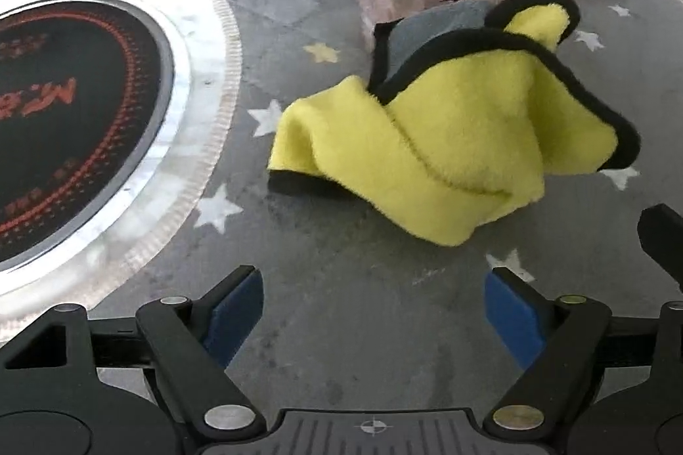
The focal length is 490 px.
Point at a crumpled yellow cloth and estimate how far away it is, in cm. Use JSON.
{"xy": [442, 134], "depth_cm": 17.3}
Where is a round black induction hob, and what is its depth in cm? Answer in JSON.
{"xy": [15, 134], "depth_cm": 23.6}
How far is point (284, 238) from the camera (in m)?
0.213
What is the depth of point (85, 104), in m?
0.255
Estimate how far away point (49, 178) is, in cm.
22.1
